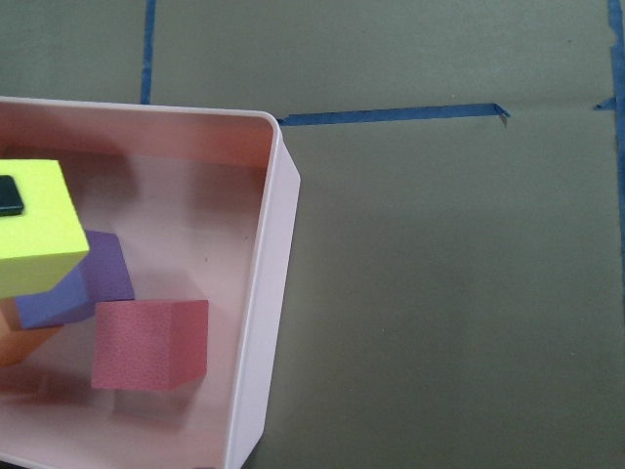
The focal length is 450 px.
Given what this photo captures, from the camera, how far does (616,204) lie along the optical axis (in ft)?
1.081

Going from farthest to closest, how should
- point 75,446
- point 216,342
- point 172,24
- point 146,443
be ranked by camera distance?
point 172,24 > point 216,342 > point 146,443 > point 75,446

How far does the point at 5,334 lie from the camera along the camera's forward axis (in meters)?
0.341

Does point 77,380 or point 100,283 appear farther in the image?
point 77,380

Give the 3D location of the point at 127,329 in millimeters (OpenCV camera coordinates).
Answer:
(-131, 68, 318)

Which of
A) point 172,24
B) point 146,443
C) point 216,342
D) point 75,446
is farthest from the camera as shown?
point 172,24

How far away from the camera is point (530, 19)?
0.358 m

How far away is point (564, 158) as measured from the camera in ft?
1.117

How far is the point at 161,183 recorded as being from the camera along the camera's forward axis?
39.9cm

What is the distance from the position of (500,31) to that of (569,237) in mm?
172

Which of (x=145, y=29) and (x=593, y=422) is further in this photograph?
(x=145, y=29)

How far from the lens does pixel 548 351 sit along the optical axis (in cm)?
32.7

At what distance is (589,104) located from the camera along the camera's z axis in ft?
1.121

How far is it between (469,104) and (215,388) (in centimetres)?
30.7

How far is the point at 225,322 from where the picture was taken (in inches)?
14.65

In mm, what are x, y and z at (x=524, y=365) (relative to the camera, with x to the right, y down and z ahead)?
(155, 97, 329)

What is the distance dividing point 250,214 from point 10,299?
19.7 centimetres

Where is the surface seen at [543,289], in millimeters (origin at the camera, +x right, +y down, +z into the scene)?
(171, 42, 333)

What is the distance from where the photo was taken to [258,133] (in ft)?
1.032

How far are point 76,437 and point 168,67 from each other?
0.317 metres

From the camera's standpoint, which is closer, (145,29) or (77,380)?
(77,380)

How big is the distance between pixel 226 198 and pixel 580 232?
27.9 cm

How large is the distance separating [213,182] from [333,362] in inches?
7.14
